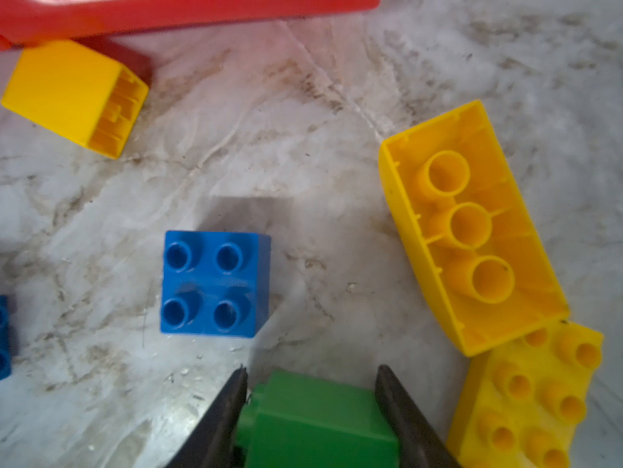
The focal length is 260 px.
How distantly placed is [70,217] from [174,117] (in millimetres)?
58

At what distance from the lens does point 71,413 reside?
10.5 centimetres

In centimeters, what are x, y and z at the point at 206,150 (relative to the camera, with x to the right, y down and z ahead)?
(-4.3, -3.2, 10.6)

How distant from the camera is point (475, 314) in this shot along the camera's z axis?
7.9 cm

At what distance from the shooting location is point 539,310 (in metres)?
0.08

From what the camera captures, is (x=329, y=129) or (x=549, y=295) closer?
(x=549, y=295)

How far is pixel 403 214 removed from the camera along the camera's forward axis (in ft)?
0.27

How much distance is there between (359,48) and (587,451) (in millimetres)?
162

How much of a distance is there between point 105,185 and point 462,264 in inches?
5.37

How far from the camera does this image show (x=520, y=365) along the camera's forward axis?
8.5cm

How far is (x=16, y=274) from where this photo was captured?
0.357 feet

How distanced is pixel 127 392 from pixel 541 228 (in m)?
0.17

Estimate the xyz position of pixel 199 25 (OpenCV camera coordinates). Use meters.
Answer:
(-0.046, -0.081, 0.108)

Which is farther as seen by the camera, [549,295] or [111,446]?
[111,446]

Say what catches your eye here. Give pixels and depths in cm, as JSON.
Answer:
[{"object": "green brick", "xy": [315, 421], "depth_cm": 7.2}]

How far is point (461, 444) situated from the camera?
8.7 cm

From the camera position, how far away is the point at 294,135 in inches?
4.08
